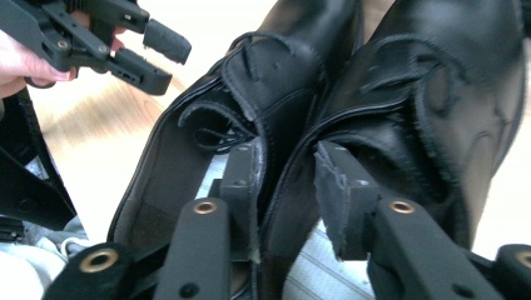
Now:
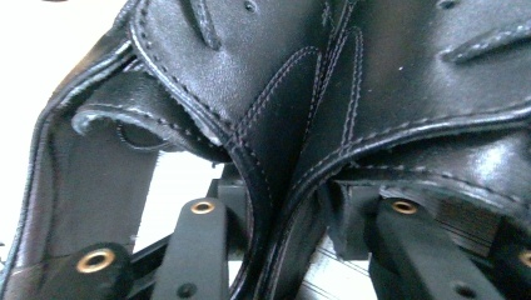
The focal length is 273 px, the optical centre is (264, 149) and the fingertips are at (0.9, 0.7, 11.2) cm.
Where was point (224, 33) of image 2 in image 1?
[261, 75]
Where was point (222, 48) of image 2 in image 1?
[259, 81]
